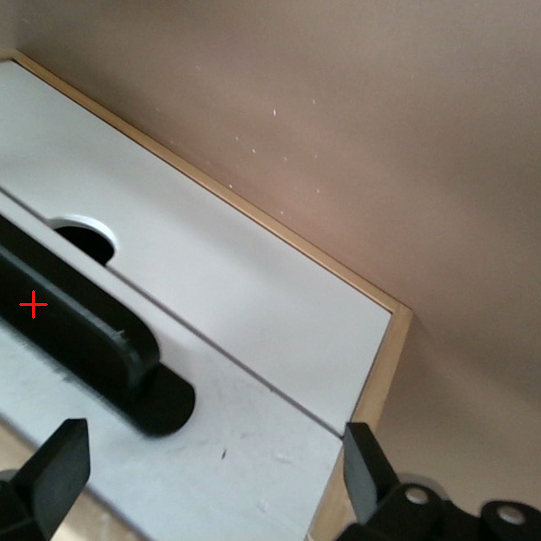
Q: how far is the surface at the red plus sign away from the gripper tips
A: About 93mm.
